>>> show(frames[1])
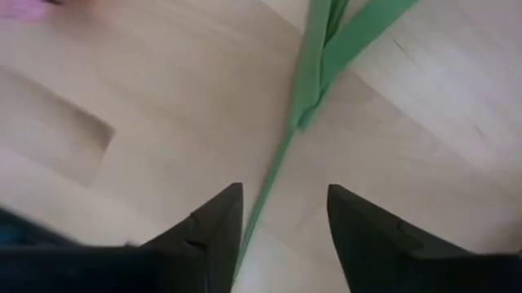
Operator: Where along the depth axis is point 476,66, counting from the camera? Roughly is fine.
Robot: 12 centimetres
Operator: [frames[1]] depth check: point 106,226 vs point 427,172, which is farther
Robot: point 106,226
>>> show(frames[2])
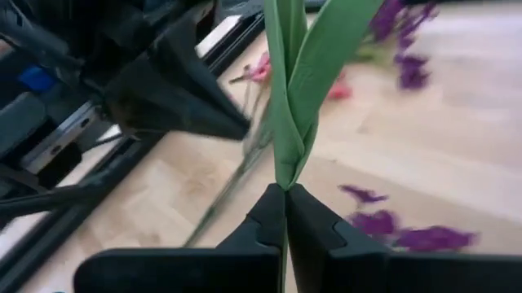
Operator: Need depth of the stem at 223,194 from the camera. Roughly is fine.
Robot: 33 centimetres
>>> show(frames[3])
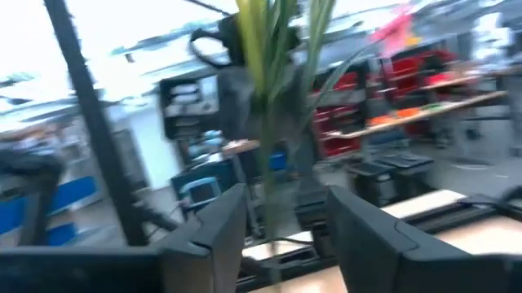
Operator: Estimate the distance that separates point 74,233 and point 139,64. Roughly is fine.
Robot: 258 centimetres
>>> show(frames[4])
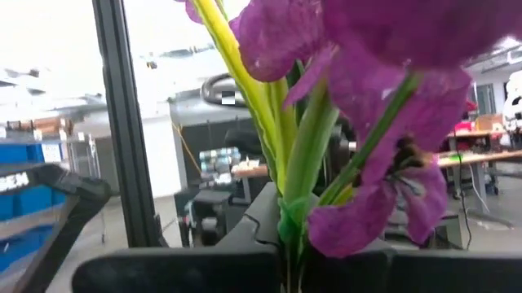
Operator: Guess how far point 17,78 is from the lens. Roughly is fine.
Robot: 339 centimetres
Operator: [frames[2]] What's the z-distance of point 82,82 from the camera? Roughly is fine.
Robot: 14 centimetres
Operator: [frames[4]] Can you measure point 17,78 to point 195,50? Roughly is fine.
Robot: 232 centimetres
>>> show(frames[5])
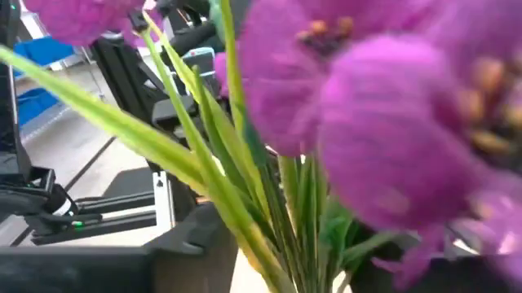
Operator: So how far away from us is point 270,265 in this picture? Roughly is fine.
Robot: 7 centimetres
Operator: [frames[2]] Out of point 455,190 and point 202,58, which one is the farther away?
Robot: point 202,58
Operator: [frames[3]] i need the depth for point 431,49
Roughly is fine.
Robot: 416 centimetres
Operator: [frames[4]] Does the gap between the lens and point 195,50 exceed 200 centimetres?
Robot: yes
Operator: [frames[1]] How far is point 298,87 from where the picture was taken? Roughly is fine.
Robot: 13 centimetres
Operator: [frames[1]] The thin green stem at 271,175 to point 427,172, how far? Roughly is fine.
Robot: 9 centimetres
